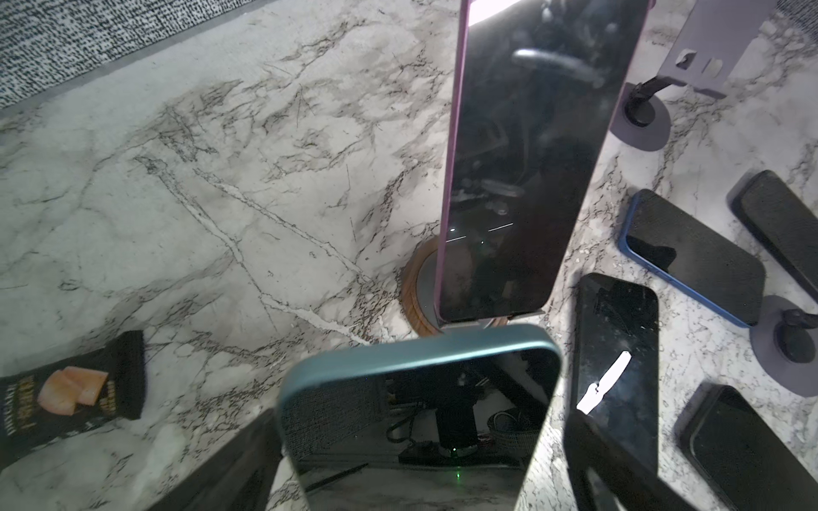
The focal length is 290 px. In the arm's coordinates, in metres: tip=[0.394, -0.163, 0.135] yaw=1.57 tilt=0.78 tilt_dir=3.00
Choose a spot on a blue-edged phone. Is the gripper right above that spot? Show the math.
Blue-edged phone: at (410, 423)
Going straight down, the gripper lands at: (418, 421)
Gap right in the image ~ -0.005 m
Gap up in the image ~ 0.005 m
Image right, in the arm's axes = (cos(yaw), sin(yaw)) = (cos(1.57), sin(1.57)) = (0.001, 1.000)
Image up, in the arm's axes = (-sin(yaw), cos(yaw)) = (-1.000, 0.001)
Move = gap right * image right + gap up * image up = -0.005 * (0.001, 1.000) + 0.005 * (-1.000, 0.001) = (-0.005, -0.005) m
New position = tip + move = (0.394, -0.163) + (-0.005, -0.005) = (0.389, -0.168) m
Distance to move = sqrt((-0.005)**2 + (-0.005)**2) = 0.007 m
Lined up (within 0.02 m)? 0.007 < 0.02, so yes
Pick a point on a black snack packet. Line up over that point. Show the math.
Black snack packet: at (86, 394)
Going straight down, the gripper lands at: (418, 421)
Gap right in the image ~ -0.183 m
Gap up in the image ~ 0.000 m
Image right, in the arm's axes = (cos(yaw), sin(yaw)) = (cos(1.57), sin(1.57)) = (0.001, 1.000)
Image up, in the arm's axes = (-sin(yaw), cos(yaw)) = (-1.000, 0.001)
Move = gap right * image right + gap up * image up = -0.183 * (0.001, 1.000) + 0.000 * (-1.000, 0.001) = (0.000, -0.183) m
New position = tip + move = (0.394, -0.163) + (0.000, -0.183) = (0.394, -0.346) m
Distance to move = sqrt(0.000**2 + (-0.183)**2) = 0.183 m
Lined up before moving (within 0.02 m)? 0.183 >= 0.02, so no
